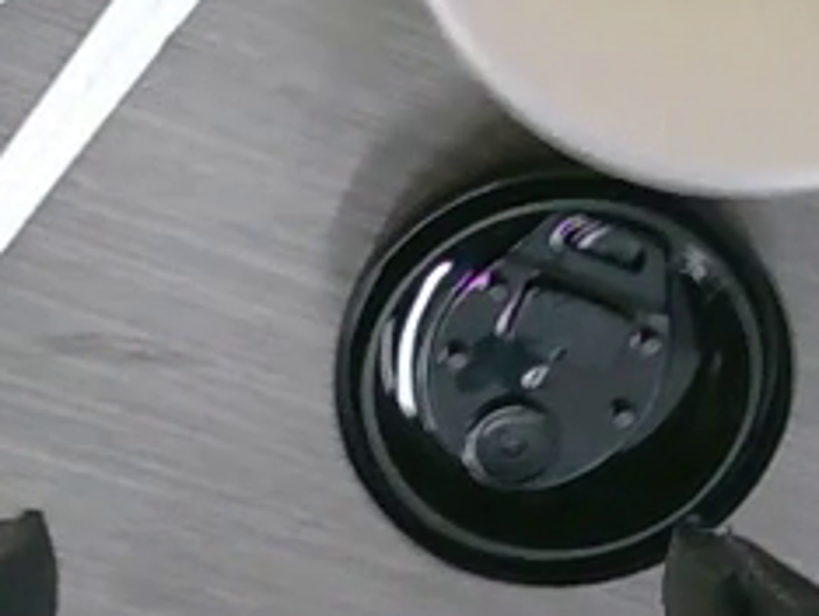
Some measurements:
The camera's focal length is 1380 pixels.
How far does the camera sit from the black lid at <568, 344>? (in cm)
28.1
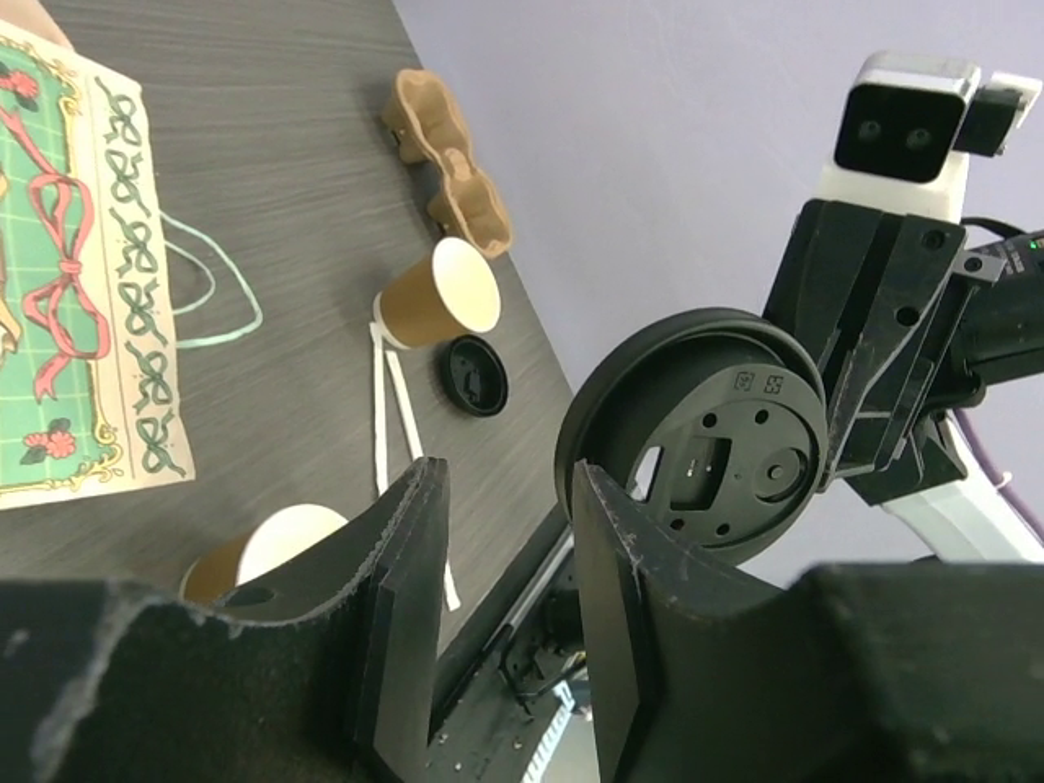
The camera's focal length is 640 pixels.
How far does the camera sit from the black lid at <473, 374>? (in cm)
68.5
